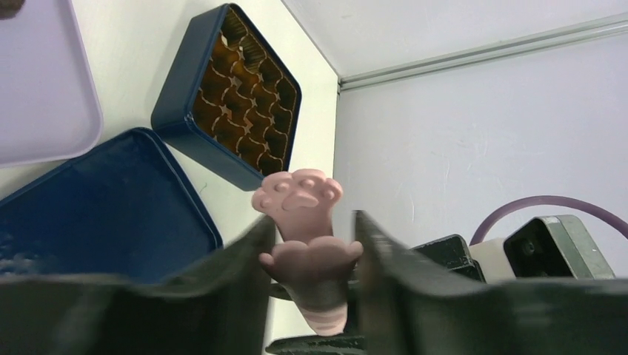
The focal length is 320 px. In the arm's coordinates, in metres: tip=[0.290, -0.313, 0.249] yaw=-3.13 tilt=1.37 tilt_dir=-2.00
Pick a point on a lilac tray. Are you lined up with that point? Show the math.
Lilac tray: at (51, 116)
Spot straight below the gripper: (50, 231)
Error right in the picture ≈ -0.013 m
Error up in the picture ≈ 0.091 m
Picture right, in the arm's axes = (cos(yaw), sin(yaw)) = (cos(-3.13), sin(-3.13)) = (-1.000, -0.012)
Picture up, in the arm's axes = (-sin(yaw), cos(yaw)) = (0.012, -1.000)
Move = error right · picture right + error up · picture up = -0.013 · (-1.000, -0.012) + 0.091 · (0.012, -1.000) = (0.014, -0.091) m
Goal = tip + move = (0.290, -0.313) + (0.014, -0.091) = (0.304, -0.404) m
Distance to move = √(0.014² + (-0.091)²) = 0.092 m
Lined up (within 0.02 m)? 0.092 ≥ 0.02, so no
